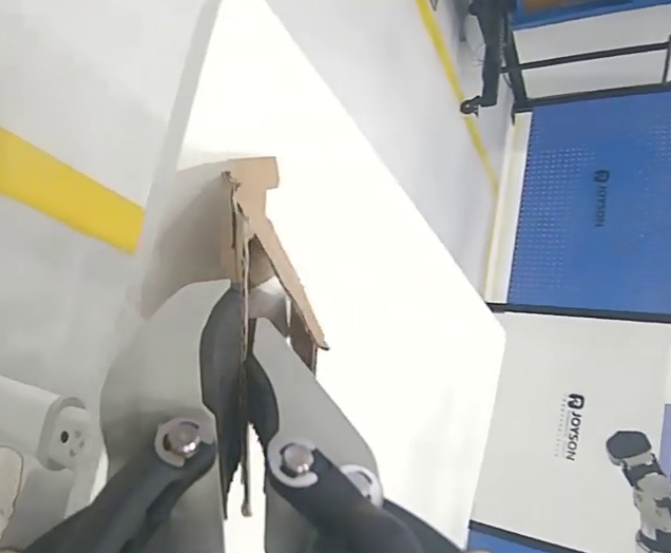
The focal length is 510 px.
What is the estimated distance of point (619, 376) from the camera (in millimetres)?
3221

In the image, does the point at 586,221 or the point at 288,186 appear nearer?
the point at 288,186

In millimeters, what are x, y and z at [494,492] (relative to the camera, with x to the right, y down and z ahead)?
(1017, 1378, 3291)

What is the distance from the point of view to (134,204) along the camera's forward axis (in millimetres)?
960

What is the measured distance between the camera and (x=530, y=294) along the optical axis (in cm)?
364.3

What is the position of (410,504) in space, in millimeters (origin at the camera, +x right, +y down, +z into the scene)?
(103, 306, 674)

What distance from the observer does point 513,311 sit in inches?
143.16

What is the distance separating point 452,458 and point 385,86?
1.570m

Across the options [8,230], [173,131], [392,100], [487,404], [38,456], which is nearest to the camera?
[173,131]

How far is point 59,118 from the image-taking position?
816 mm

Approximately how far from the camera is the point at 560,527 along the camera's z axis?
3.054 metres

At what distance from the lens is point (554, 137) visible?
396.0cm

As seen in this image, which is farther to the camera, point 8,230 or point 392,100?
point 392,100

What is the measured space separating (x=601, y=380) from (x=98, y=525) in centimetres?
362.9

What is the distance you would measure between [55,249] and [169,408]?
33.16 inches

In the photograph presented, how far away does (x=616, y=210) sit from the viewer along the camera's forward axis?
357.3 cm

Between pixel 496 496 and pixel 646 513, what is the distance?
2846mm

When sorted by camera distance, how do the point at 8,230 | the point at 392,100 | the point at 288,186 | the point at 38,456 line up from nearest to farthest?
the point at 288,186
the point at 38,456
the point at 8,230
the point at 392,100

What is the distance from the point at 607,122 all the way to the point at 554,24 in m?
0.853

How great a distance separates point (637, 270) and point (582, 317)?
41.3 cm

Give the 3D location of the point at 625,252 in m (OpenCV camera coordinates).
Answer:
(1.792, -0.140, 3.458)

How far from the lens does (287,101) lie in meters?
0.336
